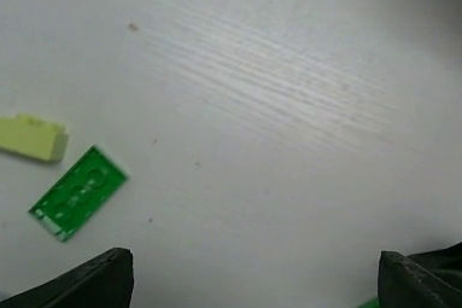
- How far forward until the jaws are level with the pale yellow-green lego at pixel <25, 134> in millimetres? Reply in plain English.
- Close to 138 millimeters.
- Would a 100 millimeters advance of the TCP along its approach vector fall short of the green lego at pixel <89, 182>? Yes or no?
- yes
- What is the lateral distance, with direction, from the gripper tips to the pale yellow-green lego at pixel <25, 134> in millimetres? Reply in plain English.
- Roughly 149 millimeters to the left for the pale yellow-green lego at pixel <25, 134>.
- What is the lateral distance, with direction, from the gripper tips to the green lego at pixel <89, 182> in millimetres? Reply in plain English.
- Roughly 119 millimeters to the left.
